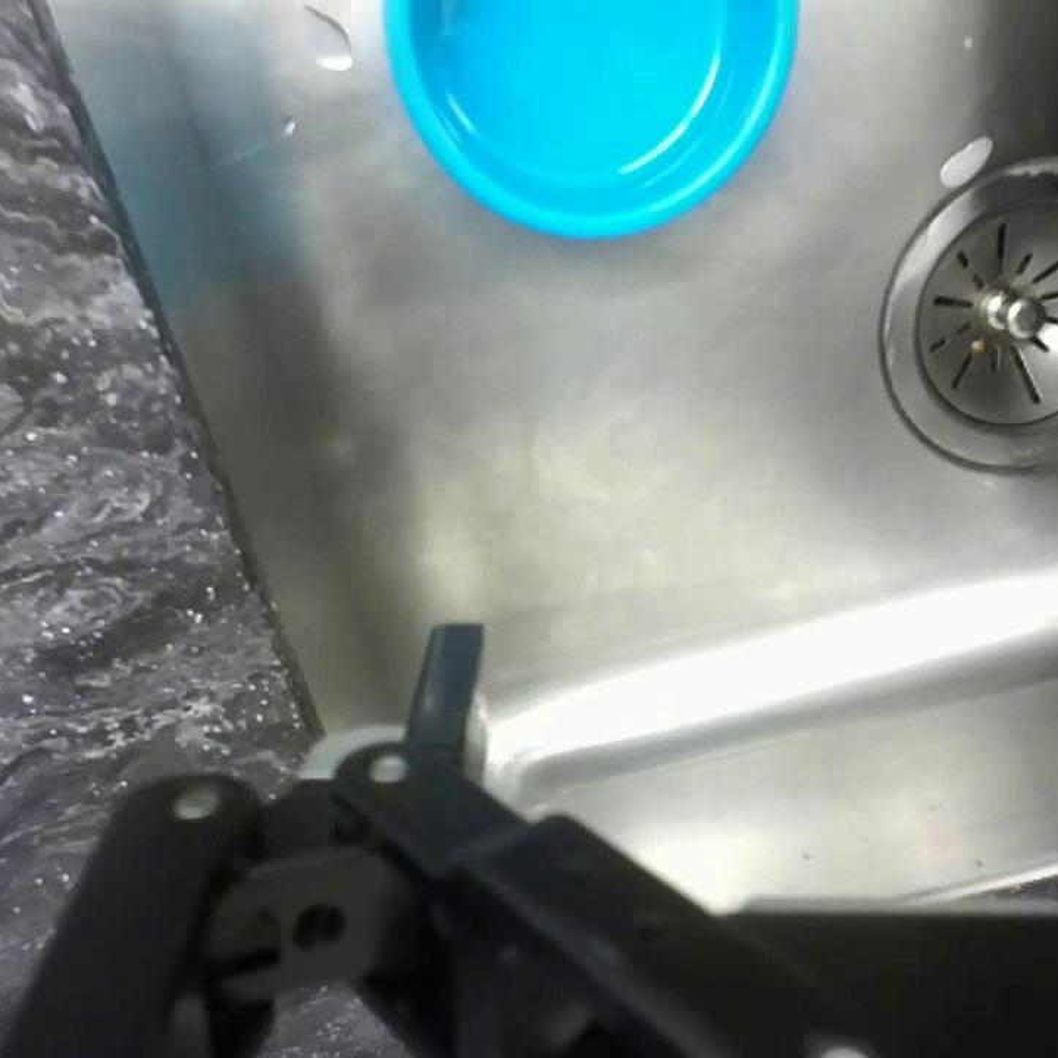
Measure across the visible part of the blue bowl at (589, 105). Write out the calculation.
Actual size: about 10.9 cm
Edges: (410, 119), (770, 119)
Size in pixels = 770 - 410 = 360 px
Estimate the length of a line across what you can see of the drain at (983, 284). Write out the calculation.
Actual size: about 10.8 cm
Edges: (979, 180), (992, 465)
Size in pixels = sqrt((992 - 979)^2 + (465 - 180)^2) = 285 px
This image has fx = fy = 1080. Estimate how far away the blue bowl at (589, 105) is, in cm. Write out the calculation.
Depth = focal length * actual size / size in pixels = 1080 * 10.9 / 360 = 32.7 cm
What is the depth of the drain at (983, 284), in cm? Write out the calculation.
Depth = focal length * actual size / size in pixels = 1080 * 10.8 / 285 = 40.9 cm
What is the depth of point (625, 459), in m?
0.41
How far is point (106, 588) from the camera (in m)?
0.25
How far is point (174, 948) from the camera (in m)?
0.09
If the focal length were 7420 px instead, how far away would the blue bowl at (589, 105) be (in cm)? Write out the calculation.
Depth = focal length * actual size / size in pixels = 7420 * 10.9 / 360 = 224.7 cm
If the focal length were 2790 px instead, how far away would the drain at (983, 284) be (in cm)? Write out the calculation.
Depth = focal length * actual size / size in pixels = 2790 * 10.8 / 285 = 105.7 cm
